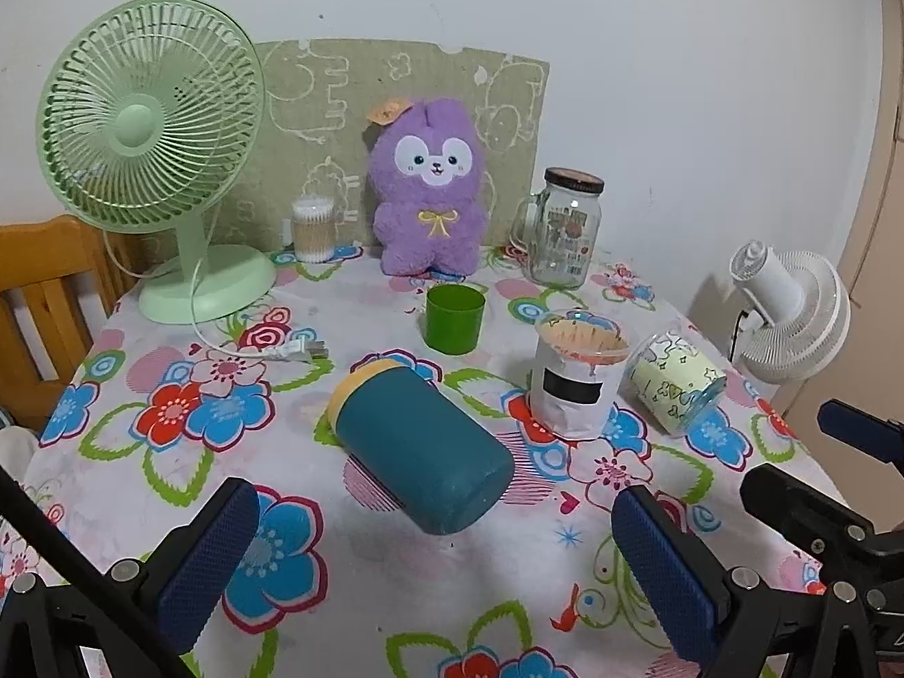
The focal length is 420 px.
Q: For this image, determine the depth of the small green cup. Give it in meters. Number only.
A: 0.348
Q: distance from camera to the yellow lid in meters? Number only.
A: 0.252
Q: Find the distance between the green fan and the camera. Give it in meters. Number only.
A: 0.250
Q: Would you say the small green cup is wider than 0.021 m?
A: yep
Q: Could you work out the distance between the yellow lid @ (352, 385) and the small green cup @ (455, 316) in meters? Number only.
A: 0.128
